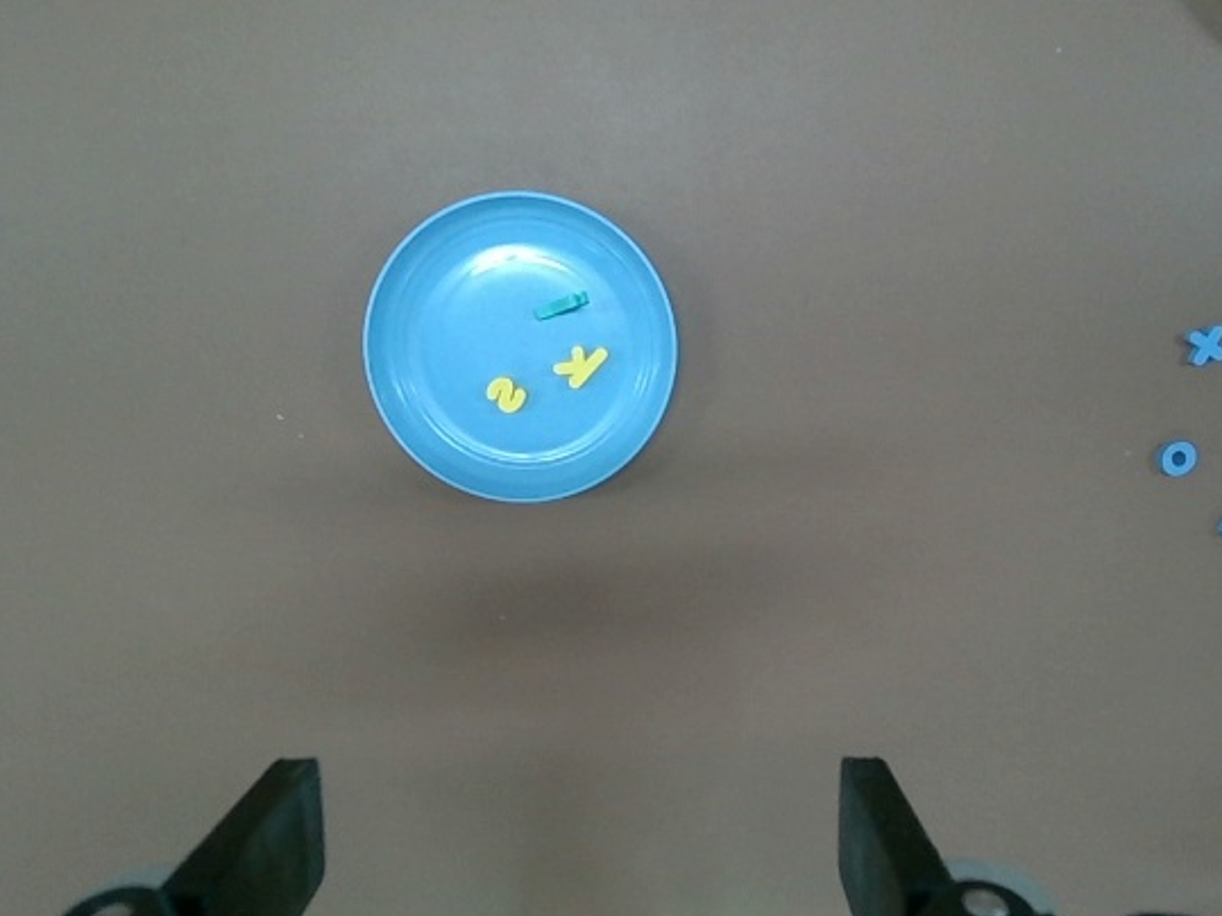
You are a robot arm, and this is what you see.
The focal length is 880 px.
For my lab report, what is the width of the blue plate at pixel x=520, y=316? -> 19.6 cm
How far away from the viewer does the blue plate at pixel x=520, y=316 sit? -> 56.8 cm
